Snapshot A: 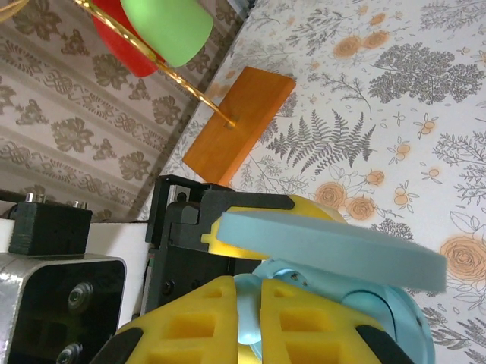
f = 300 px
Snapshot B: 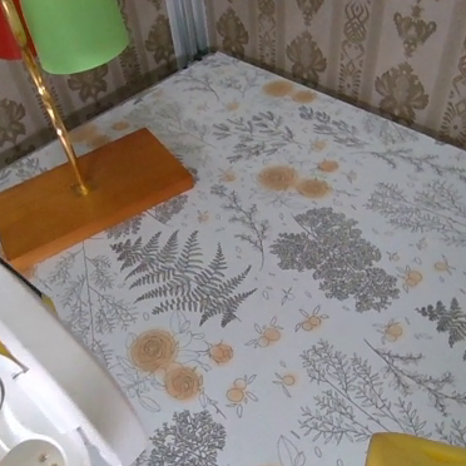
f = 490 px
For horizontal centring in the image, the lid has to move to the right.
